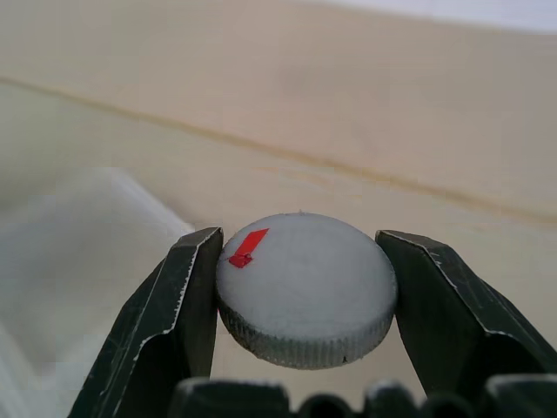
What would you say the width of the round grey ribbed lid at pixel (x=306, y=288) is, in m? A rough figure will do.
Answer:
Close to 0.04 m.
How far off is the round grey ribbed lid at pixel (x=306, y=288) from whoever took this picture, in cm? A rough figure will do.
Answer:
8 cm.
